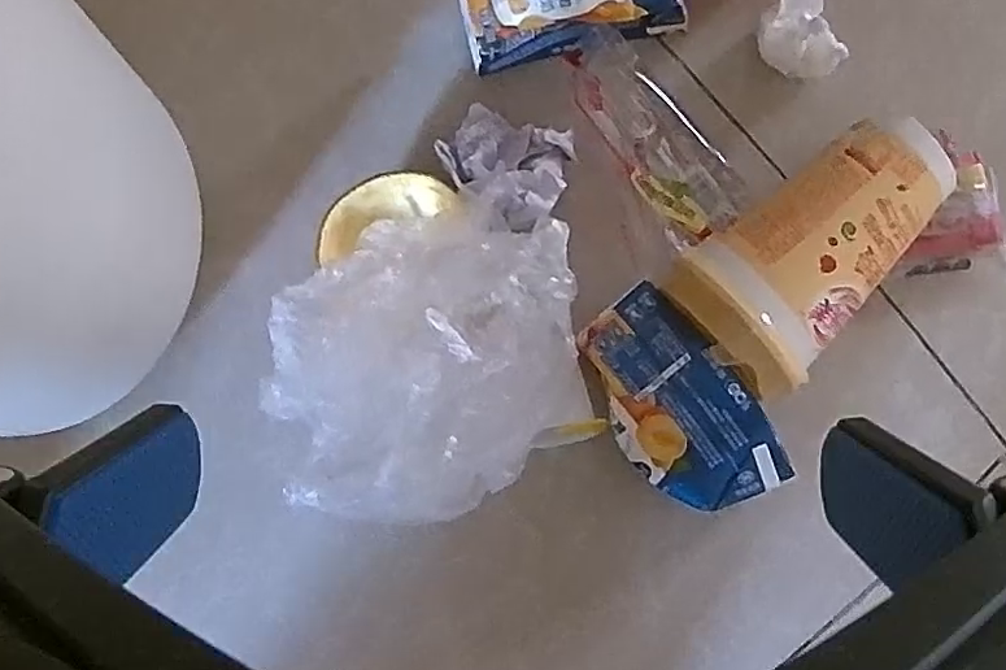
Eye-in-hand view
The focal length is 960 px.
**To bring the round yellow lid into the middle of the view after focusing on the yellow cup, should I tell the operator to pan right or left?**
left

**If the photo were rotated 180 degrees, would the round yellow lid be to the right or left of the tissue wad?**
right

**Viewed in portrait after a clockwise quarter-turn, does the tissue wad lie toward the bottom or top?**
bottom

**Which border of the image, right or left, is farther from the yellow cup?**
left

